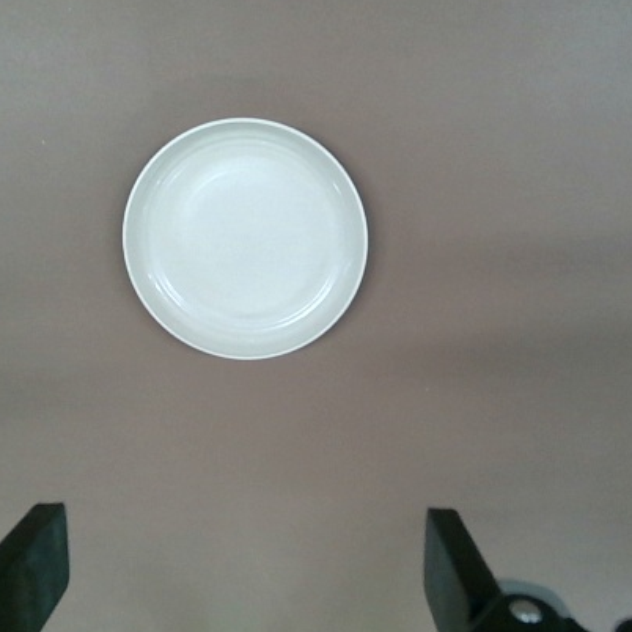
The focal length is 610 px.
Q1. For the fingers to point straight at the beige plate at (244, 236), how much horizontal and vertical travel is needed? Use a full sentence.
A1. The horizontal and vertical correction to target the beige plate at (244, 236) is 0.026 meters to the left and 0.072 meters up.

Q2. How far away along the pointing direction is the beige plate at (244, 236) from the gripper fingertips? Use a full sentence.
A2. The forward offset of the beige plate at (244, 236) from the gripper's fingertips along the tool axis is 0.360 meters.

